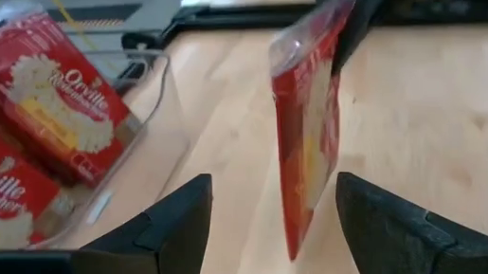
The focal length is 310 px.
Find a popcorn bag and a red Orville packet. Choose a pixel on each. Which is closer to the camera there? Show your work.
Popcorn bag: pixel (9, 209), depth ≈ 25.3 cm
Red Orville packet: pixel (10, 54), depth ≈ 27.9 cm
Depths: 25.3 < 27.9
Closer: popcorn bag
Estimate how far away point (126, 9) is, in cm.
325.8
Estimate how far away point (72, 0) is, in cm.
382.6
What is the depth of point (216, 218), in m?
0.29
